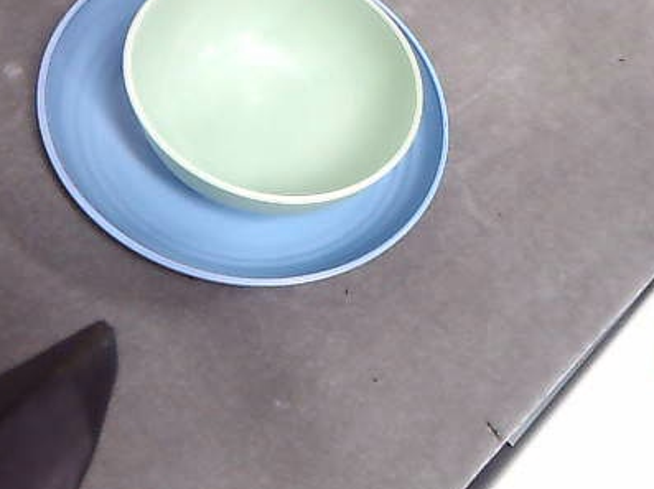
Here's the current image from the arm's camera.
Estimate how much forward motion is left before the fingertips draw even with the blue plate at 102,157. [cm] Tell me briefly. About 23.1 cm, forward only.
Advance the TCP 60 cm along its approach direction: would it remain short of the green bowl at 274,84? (yes/no) No.
Should the hand be moved left or right to match up with the blue plate at 102,157? Answer in a sentence. It's left for the blue plate at 102,157.
Does the extended centerline of the gripper come within 4.8 cm of the green bowl at 274,84? (yes/no) No.
